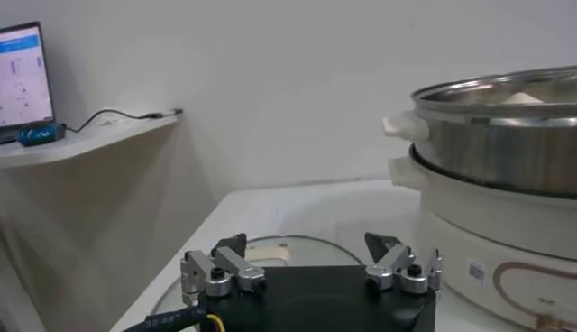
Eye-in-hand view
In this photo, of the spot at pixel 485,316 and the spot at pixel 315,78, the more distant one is the spot at pixel 315,78.
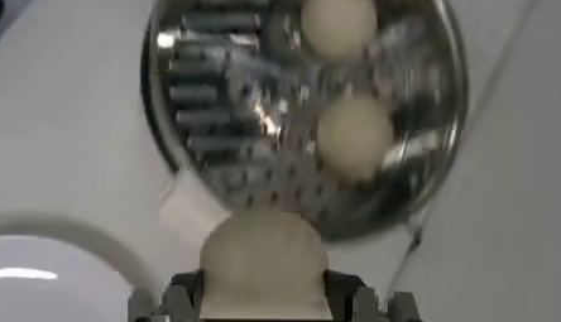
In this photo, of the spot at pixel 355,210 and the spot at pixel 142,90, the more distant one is the spot at pixel 142,90.
